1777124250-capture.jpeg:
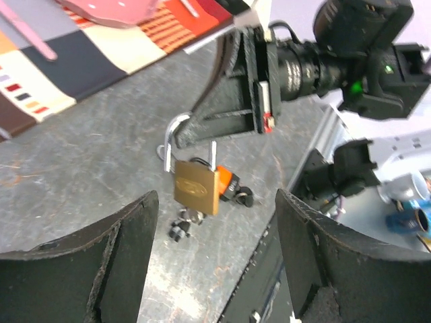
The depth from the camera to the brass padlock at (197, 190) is 29 cm.
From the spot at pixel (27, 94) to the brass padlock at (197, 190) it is 23 cm.
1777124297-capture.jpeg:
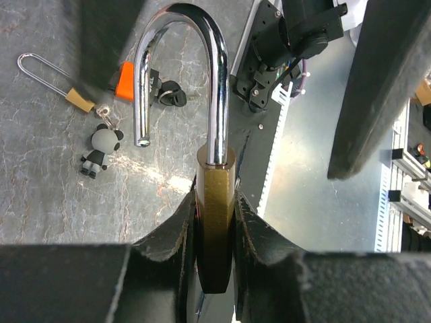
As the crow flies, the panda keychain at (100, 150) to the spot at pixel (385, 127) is 27 cm.
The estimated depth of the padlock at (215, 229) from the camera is 10 cm.
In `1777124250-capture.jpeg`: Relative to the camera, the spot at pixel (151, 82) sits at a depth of 42 cm.
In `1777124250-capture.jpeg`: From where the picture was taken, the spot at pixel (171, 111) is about 42 cm away.
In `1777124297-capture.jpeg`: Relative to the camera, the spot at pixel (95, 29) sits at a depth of 30 cm.
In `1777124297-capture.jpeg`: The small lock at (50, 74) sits 27 cm from the camera.
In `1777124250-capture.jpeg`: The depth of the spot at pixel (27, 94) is 31 cm.
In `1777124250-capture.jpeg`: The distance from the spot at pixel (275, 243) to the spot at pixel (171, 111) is 29 cm.
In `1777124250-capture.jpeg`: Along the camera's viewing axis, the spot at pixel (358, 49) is 25 cm out.
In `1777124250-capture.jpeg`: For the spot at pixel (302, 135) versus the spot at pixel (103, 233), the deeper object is the spot at pixel (302, 135).
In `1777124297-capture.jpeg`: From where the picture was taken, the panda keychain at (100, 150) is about 28 cm away.
